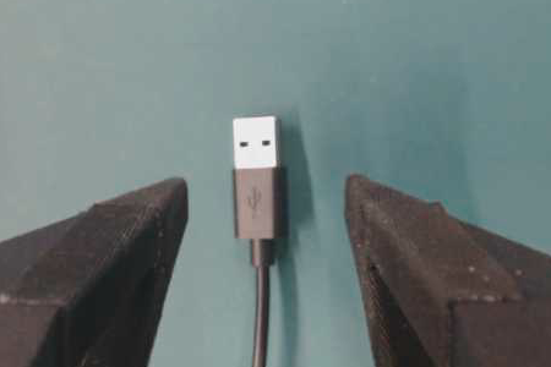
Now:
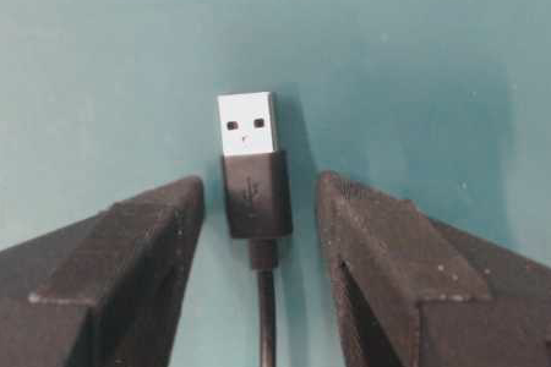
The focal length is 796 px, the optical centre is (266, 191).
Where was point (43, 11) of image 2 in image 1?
[69, 97]
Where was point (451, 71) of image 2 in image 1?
[386, 158]
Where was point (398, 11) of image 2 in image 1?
[345, 110]
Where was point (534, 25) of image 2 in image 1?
[450, 125]
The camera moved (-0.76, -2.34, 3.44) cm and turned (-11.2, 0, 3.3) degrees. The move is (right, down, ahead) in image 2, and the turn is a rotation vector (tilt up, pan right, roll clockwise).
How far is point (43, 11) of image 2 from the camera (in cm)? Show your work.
In image 1: (69, 97)
Lens distortion: small
With the camera's turn undone = (69, 97) rotated by (11.2, 0, -3.3) degrees = (51, -54)
Disparity in y = -54 - 11 = -65 px
Pixels from centre = -54 - 191 = -245 px
Depth = (focal length * move down - pixels from centre * move ahead) / disparity = (796 * (-2.34) - (-245) * 3.44) / (-65) = (-1862.64 - (-842.8)) / (-65) = -1019.84 / (-65) = 15.7 cm
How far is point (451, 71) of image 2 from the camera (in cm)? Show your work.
In image 1: (386, 158)
Lens distortion: small
With the camera's turn undone = (386, 158) rotated by (11.2, 0, -3.3) degrees = (383, -8)
Disparity in y = -8 - 71 = -79 px
Pixels from centre = -8 - 191 = -199 px
Depth = (focal length * move down - pixels from centre * move ahead) / disparity = (796 * (-2.34) - (-199) * 3.44) / (-79) = (-1862.64 - (-684.56)) / (-79) = -1178.08 / (-79) = 14.9 cm
